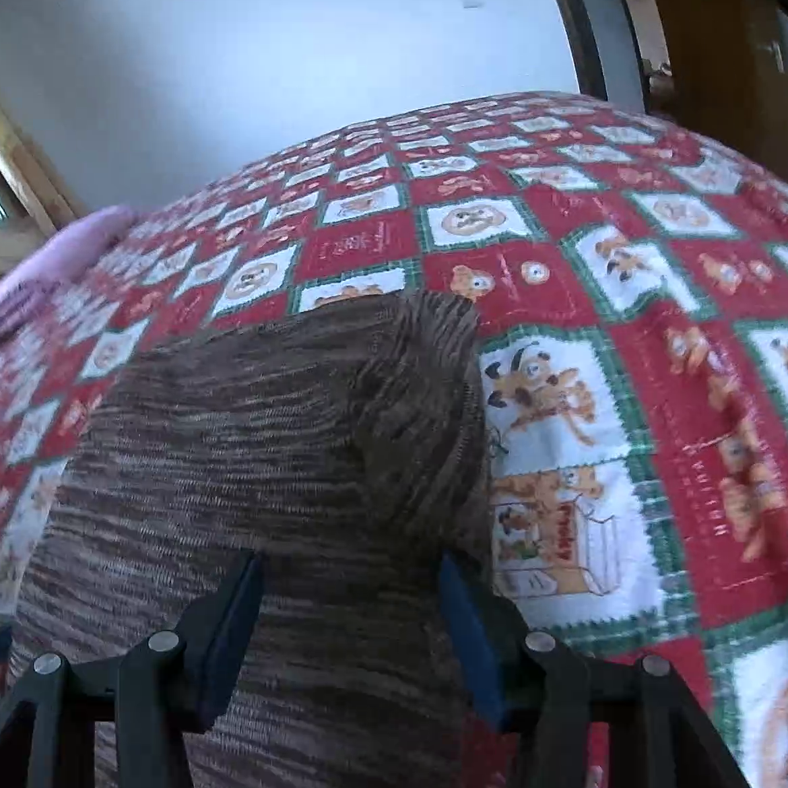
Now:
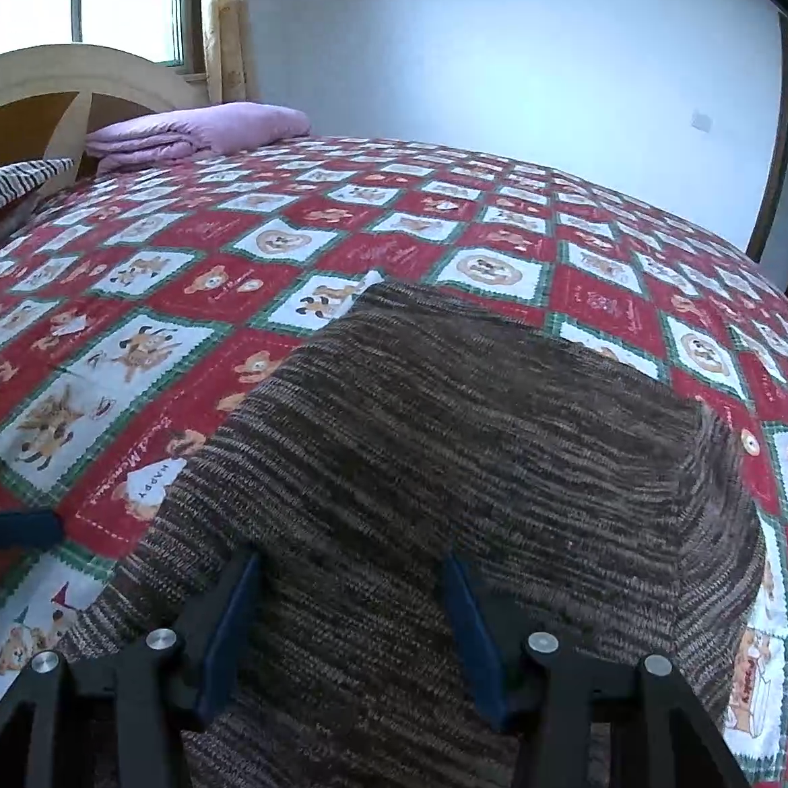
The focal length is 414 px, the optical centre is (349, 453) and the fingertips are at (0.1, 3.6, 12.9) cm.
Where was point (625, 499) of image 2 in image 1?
[303, 437]
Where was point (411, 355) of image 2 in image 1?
[137, 401]
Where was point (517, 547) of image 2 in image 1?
[218, 508]
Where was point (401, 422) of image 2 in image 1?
[131, 456]
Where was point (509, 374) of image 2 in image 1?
[215, 377]
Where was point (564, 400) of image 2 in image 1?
[254, 376]
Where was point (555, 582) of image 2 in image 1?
[252, 529]
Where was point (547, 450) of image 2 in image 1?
[237, 426]
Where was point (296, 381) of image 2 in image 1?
[72, 466]
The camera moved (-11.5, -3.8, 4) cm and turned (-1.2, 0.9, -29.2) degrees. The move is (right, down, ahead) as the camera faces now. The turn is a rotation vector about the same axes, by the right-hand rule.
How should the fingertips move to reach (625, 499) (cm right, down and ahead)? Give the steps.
In image 1: (303, 437)
Lens distortion: too large to triangulate
Depth by eye ≈ 13.1 cm
Right of the camera ≈ 10.5 cm
Down from the camera ≈ 1.8 cm
From the fingertips = (right, down, depth) - fingertips = (10.5, 1.8, 13.1) - (0.1, 3.6, 12.9) = (10.4, -1.8, 0.2) cm
Between the fingers? no
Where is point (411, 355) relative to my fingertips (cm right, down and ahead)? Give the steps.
In image 1: (137, 401)
Lens distortion: too large to triangulate
Depth by eye ≈ 16.4 cm
Right of the camera = (x - centre x) · depth / focal length = (411 - 349) · 16.4 / 414 = 2.5 cm
Down from the camera = (y - centre y) · depth / focal length = (355 - 453) · 16.4 / 414 = -3.9 cm
From the fingertips = (right, down, depth) - fingertips = (2.5, -3.9, 16.4) - (0.1, 3.6, 12.9) = (2.4, -7.5, 3.5) cm
Between the fingers? no
